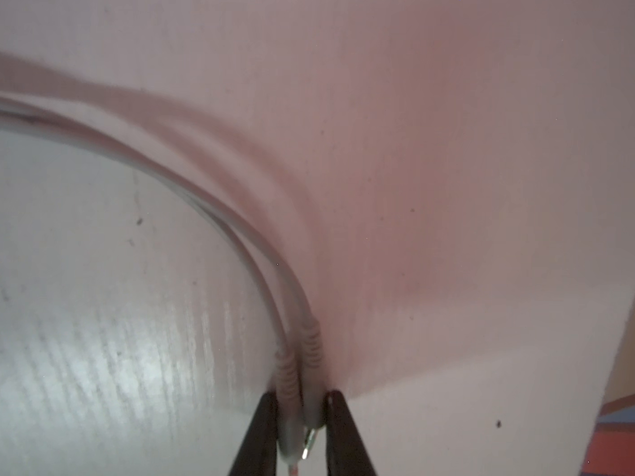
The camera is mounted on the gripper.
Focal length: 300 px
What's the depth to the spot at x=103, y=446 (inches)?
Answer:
3.6 inches
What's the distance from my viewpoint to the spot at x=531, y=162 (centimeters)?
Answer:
9.1 centimeters
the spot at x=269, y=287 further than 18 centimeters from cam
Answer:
No
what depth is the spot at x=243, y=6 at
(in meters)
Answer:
0.066 meters
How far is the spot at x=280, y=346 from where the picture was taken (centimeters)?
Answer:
9.1 centimeters
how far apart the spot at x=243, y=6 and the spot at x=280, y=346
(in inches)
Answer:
3.3 inches
